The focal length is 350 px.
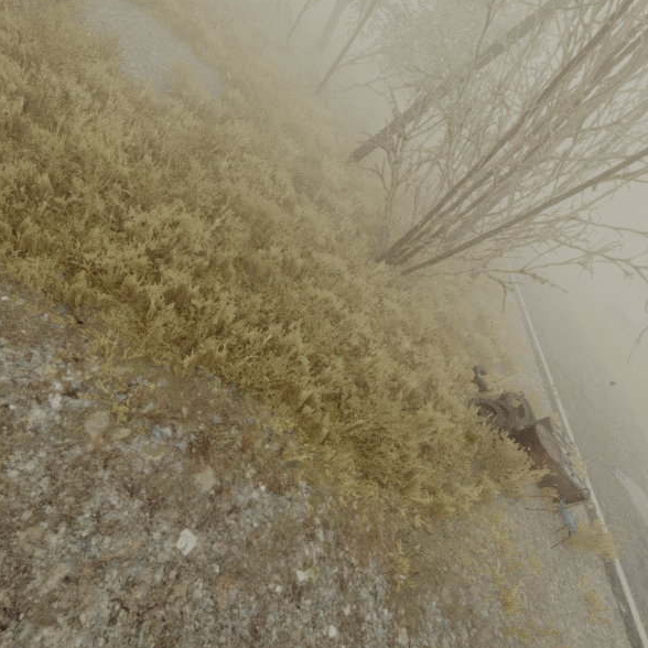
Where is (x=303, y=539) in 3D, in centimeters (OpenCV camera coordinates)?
(-19, 193, 313)

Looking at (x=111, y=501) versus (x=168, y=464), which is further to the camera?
(x=168, y=464)

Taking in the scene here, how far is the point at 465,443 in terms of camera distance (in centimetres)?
550

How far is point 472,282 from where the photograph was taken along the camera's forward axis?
998 centimetres

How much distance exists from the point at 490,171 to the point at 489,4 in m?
2.29

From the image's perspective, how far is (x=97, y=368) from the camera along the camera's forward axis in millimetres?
2825

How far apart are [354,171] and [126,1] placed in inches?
223

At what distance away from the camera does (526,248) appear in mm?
21944

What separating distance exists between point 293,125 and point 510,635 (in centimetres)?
913

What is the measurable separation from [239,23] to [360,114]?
16.6 ft

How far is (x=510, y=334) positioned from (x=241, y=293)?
8965 mm

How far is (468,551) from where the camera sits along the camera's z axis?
420 cm

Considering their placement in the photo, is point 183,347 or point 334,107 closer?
point 183,347

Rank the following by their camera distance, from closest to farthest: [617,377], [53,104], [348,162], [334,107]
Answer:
[53,104] < [348,162] < [334,107] < [617,377]

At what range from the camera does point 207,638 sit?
2317mm

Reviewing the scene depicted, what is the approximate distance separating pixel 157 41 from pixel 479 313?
9.09 meters

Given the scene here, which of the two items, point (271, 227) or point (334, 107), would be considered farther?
point (334, 107)

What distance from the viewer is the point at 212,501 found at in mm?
2816

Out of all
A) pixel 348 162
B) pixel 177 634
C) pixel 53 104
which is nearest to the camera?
pixel 177 634

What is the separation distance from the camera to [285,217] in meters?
5.15

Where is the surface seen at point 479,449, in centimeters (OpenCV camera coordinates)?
(234, 189, 537)

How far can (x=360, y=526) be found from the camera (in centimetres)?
360

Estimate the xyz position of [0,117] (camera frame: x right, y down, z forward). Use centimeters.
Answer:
(-306, -195, 326)
